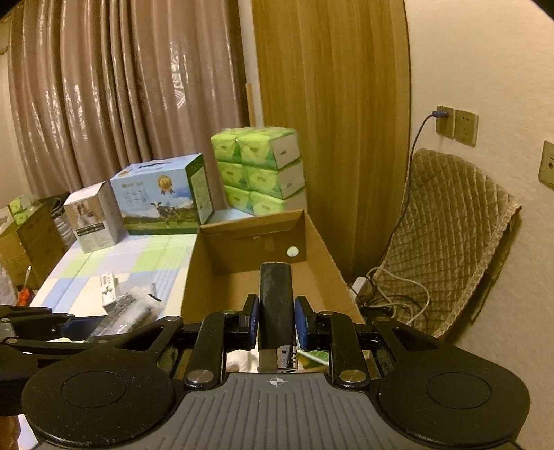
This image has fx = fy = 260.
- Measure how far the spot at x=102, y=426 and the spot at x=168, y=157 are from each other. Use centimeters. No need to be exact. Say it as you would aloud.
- One hundred sixty-six centimetres.
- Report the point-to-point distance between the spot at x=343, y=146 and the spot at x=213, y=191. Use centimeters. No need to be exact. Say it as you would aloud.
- Forty-five centimetres.
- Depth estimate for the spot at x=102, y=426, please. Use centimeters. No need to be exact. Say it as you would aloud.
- Three centimetres.
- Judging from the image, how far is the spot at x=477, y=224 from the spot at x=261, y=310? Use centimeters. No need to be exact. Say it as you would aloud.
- Fifty-nine centimetres.
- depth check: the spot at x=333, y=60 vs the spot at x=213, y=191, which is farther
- The spot at x=213, y=191.
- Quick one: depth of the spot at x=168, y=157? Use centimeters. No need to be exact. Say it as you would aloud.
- One hundred forty-seven centimetres.
